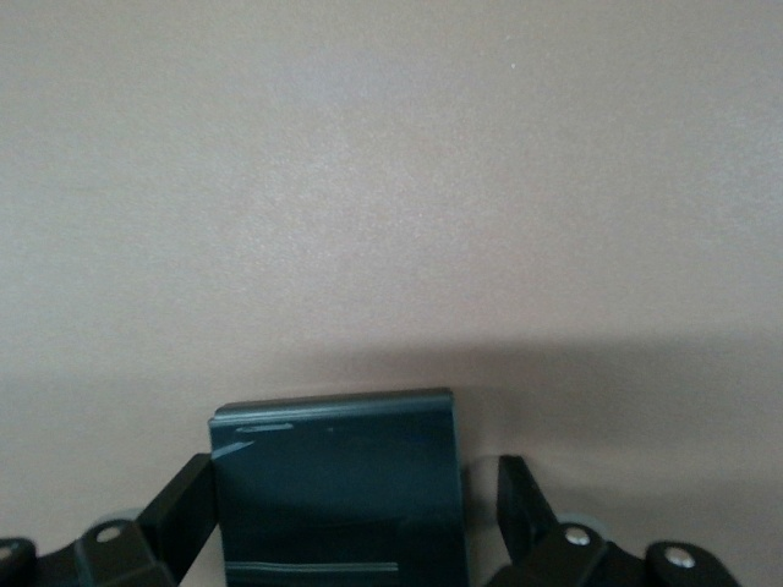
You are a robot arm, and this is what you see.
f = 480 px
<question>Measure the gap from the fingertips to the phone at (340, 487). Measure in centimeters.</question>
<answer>3.2 cm</answer>
